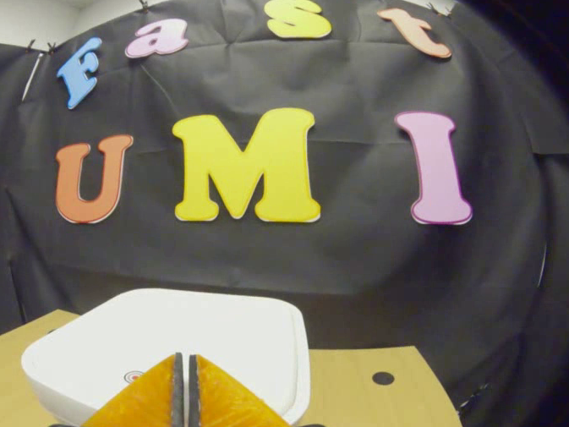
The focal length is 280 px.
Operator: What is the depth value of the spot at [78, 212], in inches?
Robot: 24.9 inches, roughly.
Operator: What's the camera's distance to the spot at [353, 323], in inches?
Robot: Roughly 23.4 inches.
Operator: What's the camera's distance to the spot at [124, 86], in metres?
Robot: That's 0.665 metres.
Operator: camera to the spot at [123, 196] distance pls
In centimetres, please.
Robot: 63.7 centimetres.
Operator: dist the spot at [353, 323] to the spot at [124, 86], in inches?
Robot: About 39.9 inches.
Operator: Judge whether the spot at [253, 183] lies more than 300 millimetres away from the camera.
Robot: yes
